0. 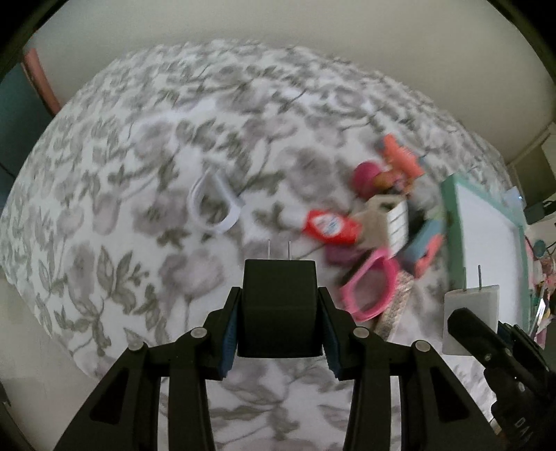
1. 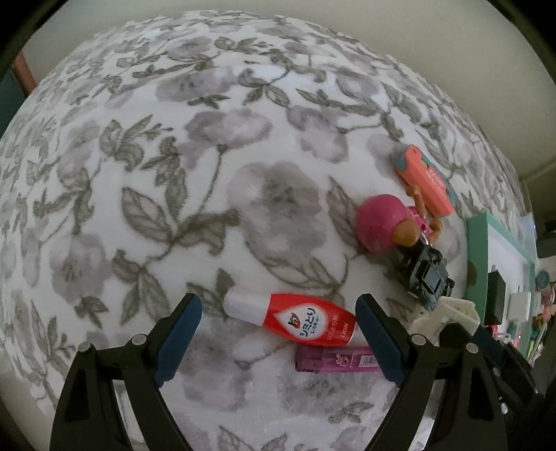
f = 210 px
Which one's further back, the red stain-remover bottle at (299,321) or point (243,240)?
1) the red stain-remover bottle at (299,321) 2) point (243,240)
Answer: 2
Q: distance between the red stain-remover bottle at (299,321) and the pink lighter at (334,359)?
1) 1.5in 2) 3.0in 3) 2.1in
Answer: 1
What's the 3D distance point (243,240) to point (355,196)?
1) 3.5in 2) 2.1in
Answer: 1
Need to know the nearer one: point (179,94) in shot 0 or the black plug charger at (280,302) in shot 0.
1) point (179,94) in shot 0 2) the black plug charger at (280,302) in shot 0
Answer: 2
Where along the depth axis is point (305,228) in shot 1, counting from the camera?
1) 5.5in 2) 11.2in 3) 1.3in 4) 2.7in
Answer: 1
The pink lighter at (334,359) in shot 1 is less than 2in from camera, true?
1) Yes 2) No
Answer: 2
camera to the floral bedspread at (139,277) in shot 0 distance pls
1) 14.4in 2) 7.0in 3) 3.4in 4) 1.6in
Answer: 2
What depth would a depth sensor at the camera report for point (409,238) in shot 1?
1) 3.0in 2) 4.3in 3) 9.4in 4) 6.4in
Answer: 2
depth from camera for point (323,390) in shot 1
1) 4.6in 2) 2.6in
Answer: 1
